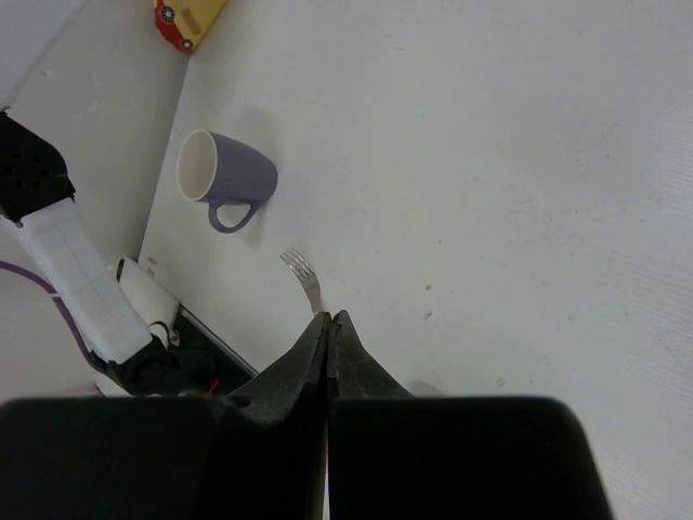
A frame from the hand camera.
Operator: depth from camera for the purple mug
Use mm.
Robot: 506 millimetres from the camera.
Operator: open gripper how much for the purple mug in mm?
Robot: Close to 119 millimetres.
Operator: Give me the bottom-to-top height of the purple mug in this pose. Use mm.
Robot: Its top is 103 millimetres up.
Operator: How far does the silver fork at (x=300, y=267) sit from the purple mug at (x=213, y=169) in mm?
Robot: Just about 155 millimetres.
